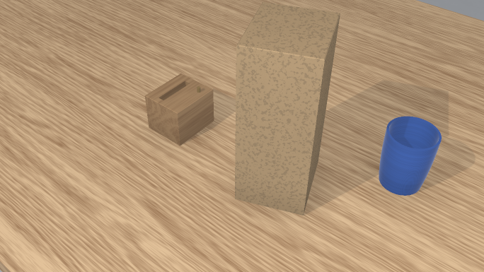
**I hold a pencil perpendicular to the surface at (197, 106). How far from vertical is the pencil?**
90°

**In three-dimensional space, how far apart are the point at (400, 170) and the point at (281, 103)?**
16.6 cm

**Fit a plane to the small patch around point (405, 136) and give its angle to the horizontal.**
88°

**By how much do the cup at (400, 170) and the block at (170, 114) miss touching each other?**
20.7 cm

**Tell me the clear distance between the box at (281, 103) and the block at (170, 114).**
7.3 cm

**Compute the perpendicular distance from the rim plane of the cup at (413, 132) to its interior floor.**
6.1 cm

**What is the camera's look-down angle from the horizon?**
41°

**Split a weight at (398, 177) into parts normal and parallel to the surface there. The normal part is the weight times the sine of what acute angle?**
4°

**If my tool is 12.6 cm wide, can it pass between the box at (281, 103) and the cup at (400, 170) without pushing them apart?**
Nope

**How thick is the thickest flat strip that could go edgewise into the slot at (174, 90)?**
0.8 cm

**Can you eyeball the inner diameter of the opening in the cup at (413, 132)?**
4.9 cm

